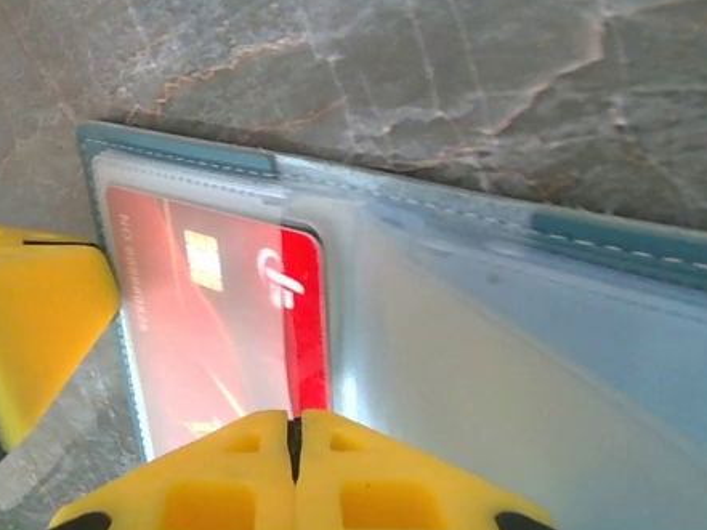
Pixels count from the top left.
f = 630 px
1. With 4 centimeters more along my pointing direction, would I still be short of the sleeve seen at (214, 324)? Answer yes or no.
No
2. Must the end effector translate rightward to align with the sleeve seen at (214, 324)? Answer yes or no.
No
